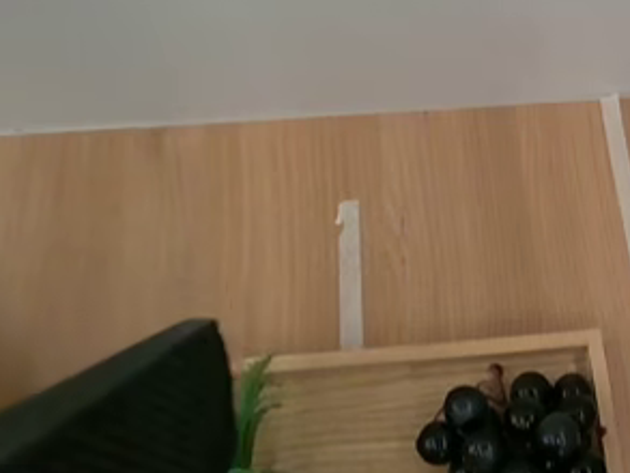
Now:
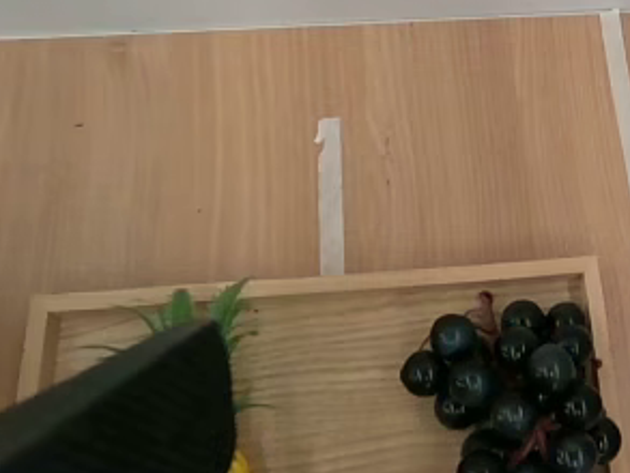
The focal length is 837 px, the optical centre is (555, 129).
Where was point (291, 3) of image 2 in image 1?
[314, 95]
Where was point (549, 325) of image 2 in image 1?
[556, 396]
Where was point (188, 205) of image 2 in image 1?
[216, 285]
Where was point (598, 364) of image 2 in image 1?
[603, 431]
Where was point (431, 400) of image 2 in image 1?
[444, 469]
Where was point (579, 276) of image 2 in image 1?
[584, 348]
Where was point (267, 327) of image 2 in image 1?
[290, 400]
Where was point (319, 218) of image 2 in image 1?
[339, 295]
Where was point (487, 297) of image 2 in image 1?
[497, 369]
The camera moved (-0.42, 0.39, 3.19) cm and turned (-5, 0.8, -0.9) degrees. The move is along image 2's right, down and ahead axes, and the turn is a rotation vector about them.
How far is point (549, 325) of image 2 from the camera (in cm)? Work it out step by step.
Match in image 1: (556, 396)
Lens distortion: small
With the camera's turn undone = (556, 396) rotated by (5, -0.8, 0.9) degrees = (541, 317)
Shift in x = 541 − 549 = -8 px, too small to triangulate
Depth ≈ 38.3 cm
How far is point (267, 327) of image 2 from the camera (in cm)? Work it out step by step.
Match in image 1: (290, 400)
Lens distortion: small
With the camera's turn undone = (290, 400) rotated by (5, -0.8, 0.9) degrees = (280, 318)
Shift in x = 280 − 267 = 13 px
Pixels from centre = 280 − 555 = -275 px
Depth = (focal length × move right − pixels from centre × move ahead) ÷ shift = (837 × (-0.42) − (-275) × 3.19) ÷ 13 = (-351.54 − (-877.25)) ÷ 13 = 525.71 ÷ 13 = 40.4 cm
